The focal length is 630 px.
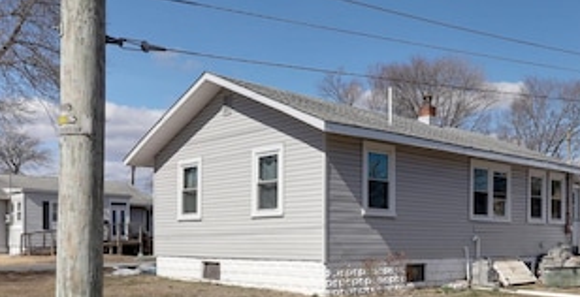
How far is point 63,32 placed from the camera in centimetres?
454

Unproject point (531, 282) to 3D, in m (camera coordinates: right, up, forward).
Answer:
(6.62, -3.68, 16.55)

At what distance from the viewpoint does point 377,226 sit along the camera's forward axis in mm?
14323

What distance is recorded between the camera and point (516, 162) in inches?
691

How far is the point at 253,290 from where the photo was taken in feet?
48.0

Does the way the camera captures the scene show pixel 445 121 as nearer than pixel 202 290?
No

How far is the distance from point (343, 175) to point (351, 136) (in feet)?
2.89

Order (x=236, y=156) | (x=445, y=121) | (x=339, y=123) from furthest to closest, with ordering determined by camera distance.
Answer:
(x=445, y=121)
(x=236, y=156)
(x=339, y=123)

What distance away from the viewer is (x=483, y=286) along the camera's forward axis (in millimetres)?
15333

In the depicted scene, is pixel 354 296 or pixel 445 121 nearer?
pixel 354 296

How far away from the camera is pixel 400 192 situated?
1487 centimetres

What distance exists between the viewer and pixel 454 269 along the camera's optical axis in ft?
52.6

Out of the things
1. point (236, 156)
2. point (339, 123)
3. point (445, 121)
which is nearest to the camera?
point (339, 123)

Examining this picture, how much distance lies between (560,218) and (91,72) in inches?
731

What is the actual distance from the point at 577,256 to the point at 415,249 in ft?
21.7

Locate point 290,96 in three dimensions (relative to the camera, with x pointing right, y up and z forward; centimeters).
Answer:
(6, 130, 1625)

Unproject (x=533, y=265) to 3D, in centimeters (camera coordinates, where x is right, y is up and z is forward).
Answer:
(736, -354, 1828)

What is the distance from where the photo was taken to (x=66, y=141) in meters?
4.40

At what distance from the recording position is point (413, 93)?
145ft

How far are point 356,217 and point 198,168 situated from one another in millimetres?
5224

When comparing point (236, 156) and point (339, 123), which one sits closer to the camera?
point (339, 123)

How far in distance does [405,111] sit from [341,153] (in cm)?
3114

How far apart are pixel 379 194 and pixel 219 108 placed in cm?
487
